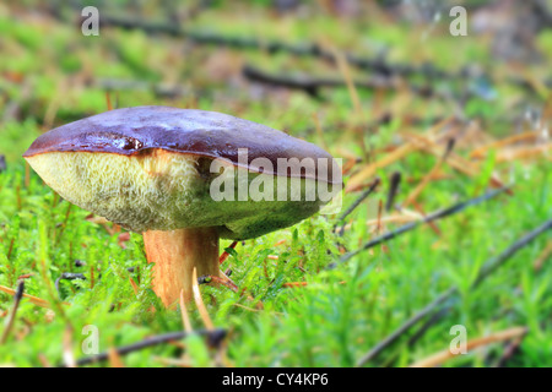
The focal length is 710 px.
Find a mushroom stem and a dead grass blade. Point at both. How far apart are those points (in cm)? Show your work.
Mushroom stem: at (180, 260), depth ≈ 24.0 cm
Dead grass blade: at (471, 347), depth ≈ 21.9 cm
Difference across the image ≈ 9.5 cm
Depth difference = 24.0 - 21.9 = 2.1 cm
Total distance = √(difference across the image² + depth difference²) = √(9.5² + 2.1²) = 9.7 cm
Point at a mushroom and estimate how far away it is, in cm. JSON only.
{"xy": [185, 183], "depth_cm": 20.2}
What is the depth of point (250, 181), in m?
0.199
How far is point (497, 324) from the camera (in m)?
0.242
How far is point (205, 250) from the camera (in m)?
0.242
